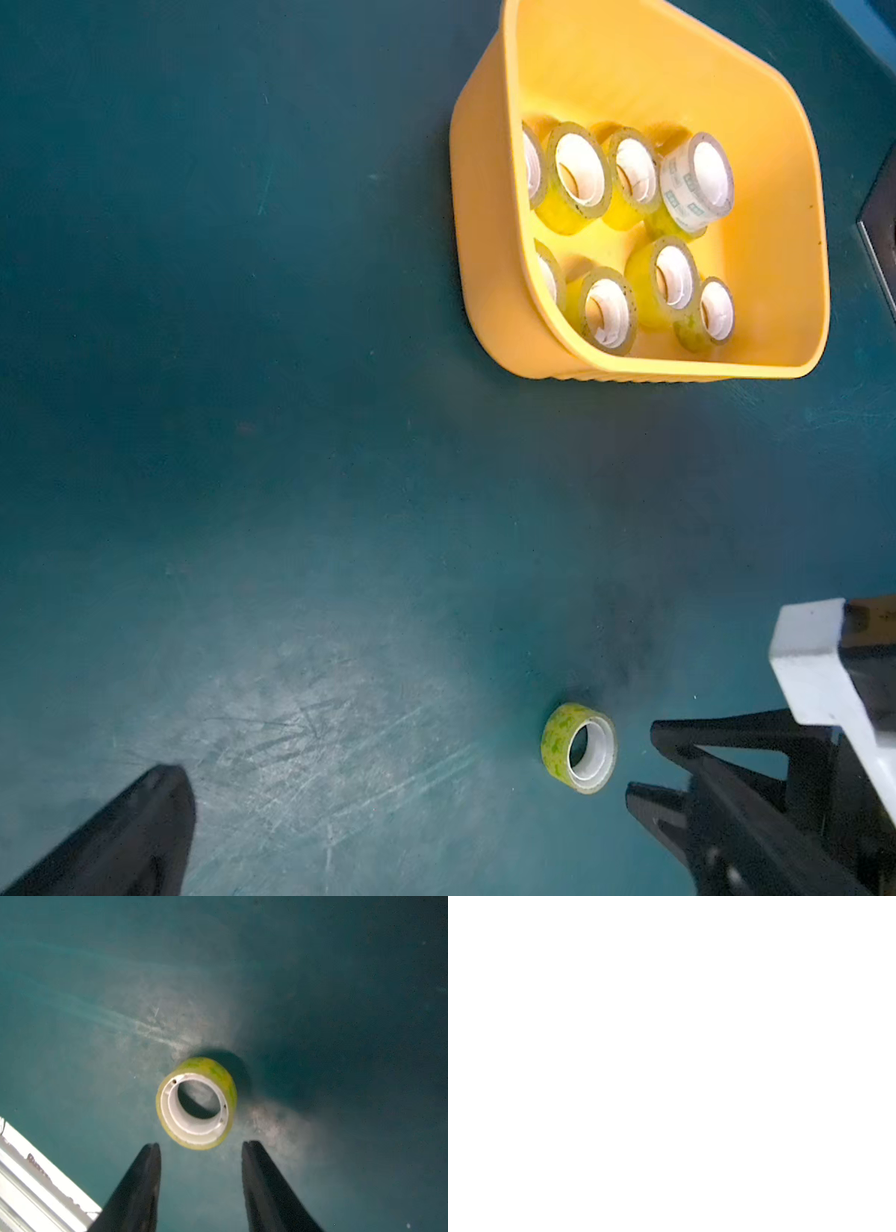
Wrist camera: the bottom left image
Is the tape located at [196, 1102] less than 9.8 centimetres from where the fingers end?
yes
